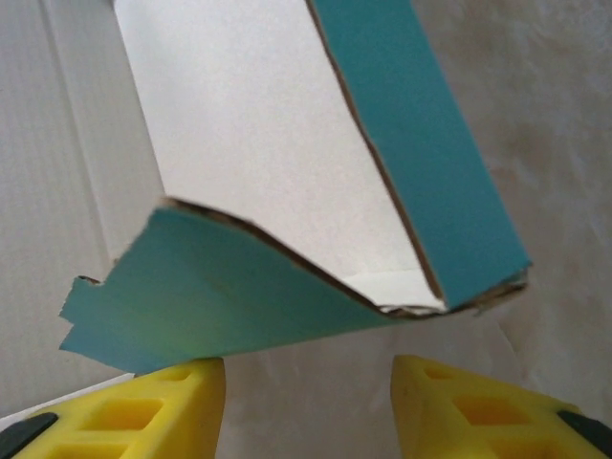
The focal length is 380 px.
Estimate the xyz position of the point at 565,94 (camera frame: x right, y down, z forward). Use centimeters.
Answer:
(20.2, -10.8, 28.9)

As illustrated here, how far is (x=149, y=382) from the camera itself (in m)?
0.076

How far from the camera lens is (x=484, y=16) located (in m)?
0.282

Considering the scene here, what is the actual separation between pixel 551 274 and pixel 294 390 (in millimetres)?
177

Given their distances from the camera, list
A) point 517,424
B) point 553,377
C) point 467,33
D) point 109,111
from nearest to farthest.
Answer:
point 517,424 → point 109,111 → point 553,377 → point 467,33

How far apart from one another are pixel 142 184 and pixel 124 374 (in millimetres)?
78

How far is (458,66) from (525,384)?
0.205 m

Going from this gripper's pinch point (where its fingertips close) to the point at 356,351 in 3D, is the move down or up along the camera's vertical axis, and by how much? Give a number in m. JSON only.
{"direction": "down", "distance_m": 0.020}

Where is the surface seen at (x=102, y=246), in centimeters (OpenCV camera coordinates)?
(-8.3, 0.5, 15.2)

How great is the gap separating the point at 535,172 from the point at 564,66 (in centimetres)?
11.7

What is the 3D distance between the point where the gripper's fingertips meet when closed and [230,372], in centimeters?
7.3

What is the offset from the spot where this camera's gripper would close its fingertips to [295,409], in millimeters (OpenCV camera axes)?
(-5, 40, 66)

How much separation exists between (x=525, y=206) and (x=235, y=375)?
0.205m

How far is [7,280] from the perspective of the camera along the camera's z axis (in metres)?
0.138

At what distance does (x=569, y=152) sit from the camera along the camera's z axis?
10.65 inches

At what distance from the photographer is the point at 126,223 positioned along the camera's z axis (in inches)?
6.19

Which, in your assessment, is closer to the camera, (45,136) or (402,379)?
(402,379)

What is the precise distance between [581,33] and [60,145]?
1.321 feet

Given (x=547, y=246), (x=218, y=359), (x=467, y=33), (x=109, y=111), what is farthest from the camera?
(x=467, y=33)

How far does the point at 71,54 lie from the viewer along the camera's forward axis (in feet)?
0.555

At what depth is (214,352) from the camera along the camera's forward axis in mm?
81

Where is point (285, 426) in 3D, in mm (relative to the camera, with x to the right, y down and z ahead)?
(-9, 81, 157)

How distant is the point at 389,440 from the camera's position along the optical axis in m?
0.169

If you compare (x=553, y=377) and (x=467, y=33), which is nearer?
(x=553, y=377)

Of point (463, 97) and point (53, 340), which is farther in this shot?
point (463, 97)

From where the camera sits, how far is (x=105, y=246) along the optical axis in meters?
0.152

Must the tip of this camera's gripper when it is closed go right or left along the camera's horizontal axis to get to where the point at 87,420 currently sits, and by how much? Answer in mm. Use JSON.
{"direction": "left", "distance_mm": 38}
